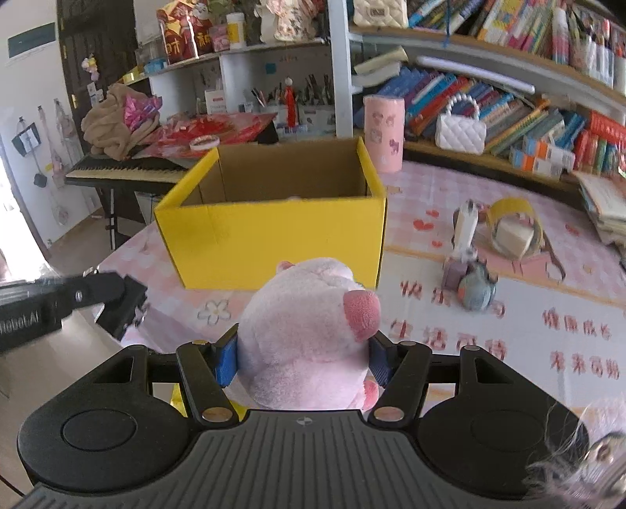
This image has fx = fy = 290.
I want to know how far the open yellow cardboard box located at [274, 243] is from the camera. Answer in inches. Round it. 12 inches
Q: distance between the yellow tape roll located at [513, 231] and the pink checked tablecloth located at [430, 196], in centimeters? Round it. 20 centimeters
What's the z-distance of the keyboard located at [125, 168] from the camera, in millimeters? 765 millimeters
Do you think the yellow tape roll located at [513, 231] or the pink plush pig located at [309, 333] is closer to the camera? The pink plush pig
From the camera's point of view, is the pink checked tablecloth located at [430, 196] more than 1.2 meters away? No
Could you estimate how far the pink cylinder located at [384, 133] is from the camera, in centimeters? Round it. 54 centimeters
